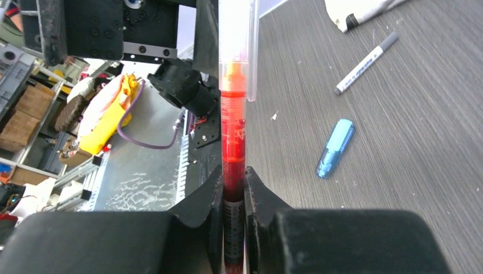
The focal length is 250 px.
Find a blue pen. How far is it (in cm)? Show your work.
Position in the image: (343, 131)
Edges: (321, 178), (348, 120)
Size in the image = √((348 - 321)² + (178 - 120)²) = 64 px
Actual size ≈ 8.9 cm
Depth = focal length × actual size / size in the image = 250 × 8.9 / 64 = 34.8 cm
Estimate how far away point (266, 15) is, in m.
0.618
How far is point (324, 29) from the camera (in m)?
0.470
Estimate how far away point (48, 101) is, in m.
3.450
